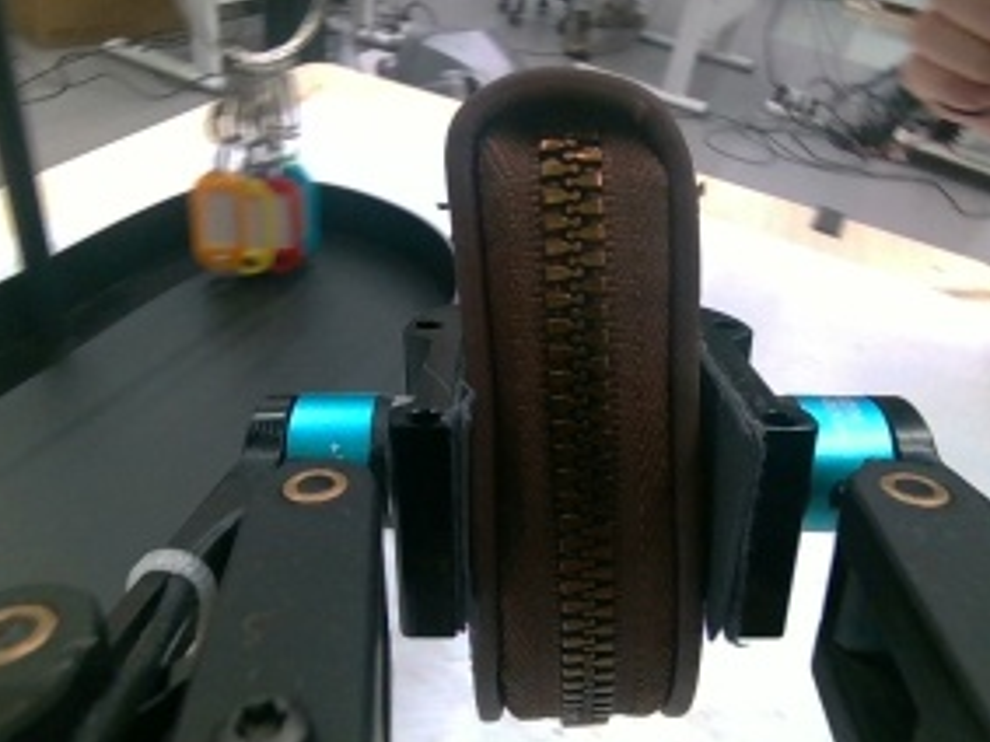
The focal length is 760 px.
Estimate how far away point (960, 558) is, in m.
0.07
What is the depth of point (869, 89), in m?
2.75
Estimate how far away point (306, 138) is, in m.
0.51
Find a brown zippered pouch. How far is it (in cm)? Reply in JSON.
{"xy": [571, 197], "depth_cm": 8.5}
